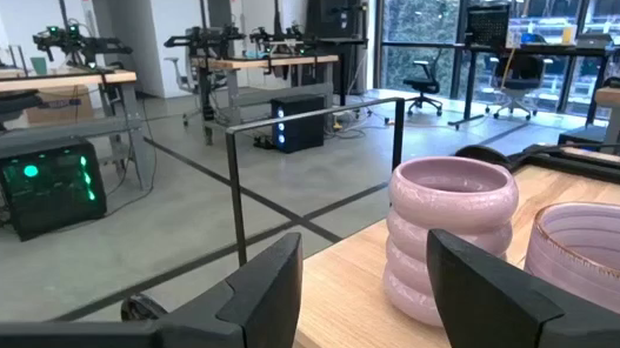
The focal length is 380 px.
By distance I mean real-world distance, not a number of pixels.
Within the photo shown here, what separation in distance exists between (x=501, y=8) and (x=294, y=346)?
4158 millimetres

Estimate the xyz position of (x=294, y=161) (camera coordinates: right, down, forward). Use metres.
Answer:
(-0.134, -0.108, 3.434)

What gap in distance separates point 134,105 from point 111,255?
112.9 cm

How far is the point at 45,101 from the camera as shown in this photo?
8.497 ft

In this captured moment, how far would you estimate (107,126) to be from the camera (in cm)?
254.1

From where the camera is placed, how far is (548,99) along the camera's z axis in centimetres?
447.4

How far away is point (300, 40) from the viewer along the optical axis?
154.80 inches

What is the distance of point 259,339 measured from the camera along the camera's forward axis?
6.5 cm

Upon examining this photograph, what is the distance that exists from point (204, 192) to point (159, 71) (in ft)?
11.539

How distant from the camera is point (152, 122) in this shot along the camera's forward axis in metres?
4.784

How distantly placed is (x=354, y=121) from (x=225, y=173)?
2.018 metres

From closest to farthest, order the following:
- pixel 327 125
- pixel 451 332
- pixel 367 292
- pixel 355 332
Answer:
pixel 451 332 < pixel 355 332 < pixel 367 292 < pixel 327 125

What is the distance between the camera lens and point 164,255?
2.022 metres

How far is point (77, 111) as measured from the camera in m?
2.696

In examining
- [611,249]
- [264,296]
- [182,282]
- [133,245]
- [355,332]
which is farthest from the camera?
[133,245]

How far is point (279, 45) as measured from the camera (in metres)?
3.875

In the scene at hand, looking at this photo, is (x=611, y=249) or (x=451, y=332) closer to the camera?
(x=451, y=332)

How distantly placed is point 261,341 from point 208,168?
3326 mm

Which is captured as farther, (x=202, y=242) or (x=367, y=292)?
(x=202, y=242)

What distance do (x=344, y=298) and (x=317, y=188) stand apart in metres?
2.539

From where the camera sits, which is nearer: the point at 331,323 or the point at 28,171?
the point at 331,323

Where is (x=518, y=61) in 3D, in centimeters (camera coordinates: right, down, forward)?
(242.9, -131.0, 433.2)

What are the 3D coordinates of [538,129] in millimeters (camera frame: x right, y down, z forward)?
(2560, -494, 4143)
